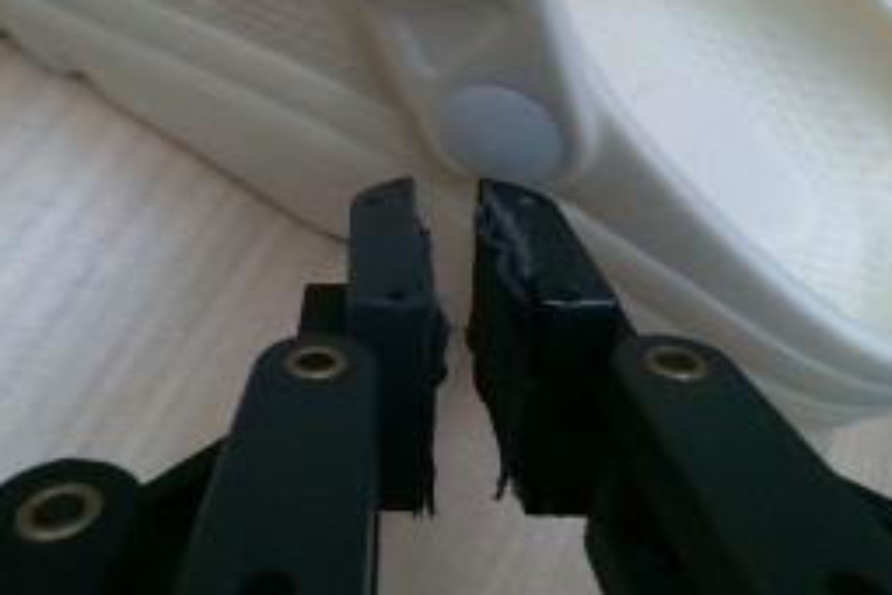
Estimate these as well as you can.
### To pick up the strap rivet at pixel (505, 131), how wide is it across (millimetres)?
roughly 13 millimetres

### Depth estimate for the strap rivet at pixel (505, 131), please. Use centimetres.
Depth: 9.0 centimetres.

